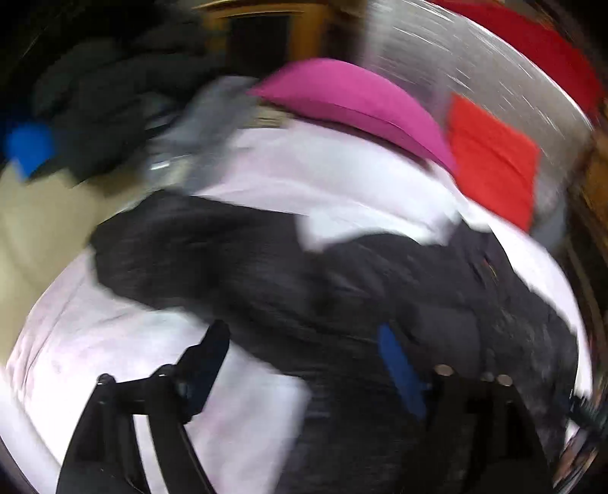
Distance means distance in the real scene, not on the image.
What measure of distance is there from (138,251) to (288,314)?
0.651 feet

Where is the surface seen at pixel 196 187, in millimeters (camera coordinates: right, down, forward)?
(-190, -133, 373)

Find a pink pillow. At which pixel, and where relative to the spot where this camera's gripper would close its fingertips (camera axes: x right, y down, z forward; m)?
[353,98], offset (0.096, -0.338, 0.221)

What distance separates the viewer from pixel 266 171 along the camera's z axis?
1.508 feet

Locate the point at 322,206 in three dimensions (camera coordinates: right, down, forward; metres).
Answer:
(0.035, -0.097, 0.401)

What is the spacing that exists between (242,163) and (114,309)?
367 mm

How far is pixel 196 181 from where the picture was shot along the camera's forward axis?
1.202 feet

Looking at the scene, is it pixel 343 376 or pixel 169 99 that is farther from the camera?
pixel 169 99

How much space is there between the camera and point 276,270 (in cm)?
24.3

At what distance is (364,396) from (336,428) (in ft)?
0.129

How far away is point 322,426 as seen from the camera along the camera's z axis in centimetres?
16.3

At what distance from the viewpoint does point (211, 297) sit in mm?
239

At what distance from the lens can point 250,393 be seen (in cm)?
19.8

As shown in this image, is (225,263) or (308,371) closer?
(308,371)

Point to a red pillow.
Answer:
(494, 159)

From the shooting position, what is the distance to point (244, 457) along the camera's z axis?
6.14 inches

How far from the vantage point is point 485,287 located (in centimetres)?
28.9

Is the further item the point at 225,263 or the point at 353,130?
the point at 353,130

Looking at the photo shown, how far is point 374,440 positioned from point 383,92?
55.1 cm
